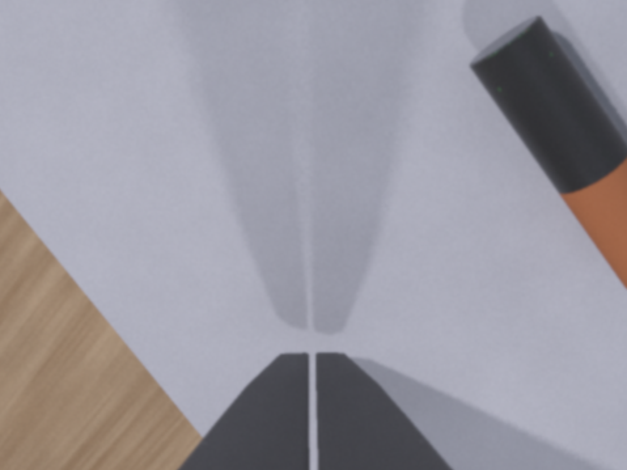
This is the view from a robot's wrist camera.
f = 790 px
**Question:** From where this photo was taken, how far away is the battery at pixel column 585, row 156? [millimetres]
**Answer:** It's 131 mm away.

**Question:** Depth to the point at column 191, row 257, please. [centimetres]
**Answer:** Maybe 16.6 cm.

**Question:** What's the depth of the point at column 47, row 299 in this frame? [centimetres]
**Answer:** 17.6 cm, roughly.

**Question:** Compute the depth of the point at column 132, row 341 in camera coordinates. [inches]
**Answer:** Looks like 6.9 in.

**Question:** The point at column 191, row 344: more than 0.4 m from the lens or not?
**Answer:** no

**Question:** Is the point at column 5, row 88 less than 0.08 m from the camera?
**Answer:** no

